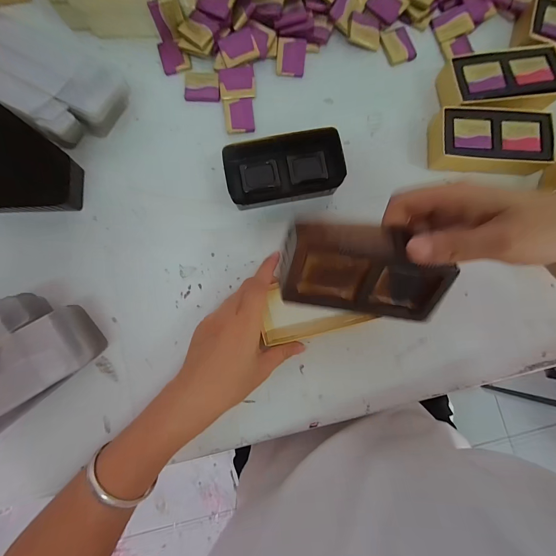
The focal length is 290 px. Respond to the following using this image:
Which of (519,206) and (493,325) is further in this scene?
(493,325)

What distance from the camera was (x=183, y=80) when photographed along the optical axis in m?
0.332

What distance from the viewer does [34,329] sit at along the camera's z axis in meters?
0.260

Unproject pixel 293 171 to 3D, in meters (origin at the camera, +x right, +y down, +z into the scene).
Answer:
(0.016, -0.109, 0.297)

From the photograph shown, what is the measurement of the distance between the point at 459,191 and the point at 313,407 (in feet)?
0.764

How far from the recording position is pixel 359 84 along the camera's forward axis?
0.334 metres

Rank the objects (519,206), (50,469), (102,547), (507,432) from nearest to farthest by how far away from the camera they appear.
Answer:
(519,206) < (102,547) < (50,469) < (507,432)

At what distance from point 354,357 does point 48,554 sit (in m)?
0.285

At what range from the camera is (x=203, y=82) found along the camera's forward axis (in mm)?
329

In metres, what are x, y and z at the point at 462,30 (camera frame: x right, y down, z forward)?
(0.214, -0.287, 0.336)

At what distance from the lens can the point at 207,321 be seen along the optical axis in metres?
0.256

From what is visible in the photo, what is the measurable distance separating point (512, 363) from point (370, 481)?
197mm

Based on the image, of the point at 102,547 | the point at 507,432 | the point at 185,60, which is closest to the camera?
the point at 102,547

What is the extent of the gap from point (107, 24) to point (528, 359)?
0.590 meters

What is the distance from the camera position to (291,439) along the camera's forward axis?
338mm

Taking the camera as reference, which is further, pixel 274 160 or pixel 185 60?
pixel 185 60

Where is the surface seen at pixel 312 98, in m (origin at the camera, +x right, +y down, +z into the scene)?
(0.040, -0.207, 0.334)

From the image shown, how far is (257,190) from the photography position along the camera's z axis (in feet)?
0.978

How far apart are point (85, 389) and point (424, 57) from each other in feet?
1.722

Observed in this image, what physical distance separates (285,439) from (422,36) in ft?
1.646

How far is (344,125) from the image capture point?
0.331 metres

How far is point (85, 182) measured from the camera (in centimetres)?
32.1

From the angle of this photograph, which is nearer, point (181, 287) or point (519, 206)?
point (519, 206)
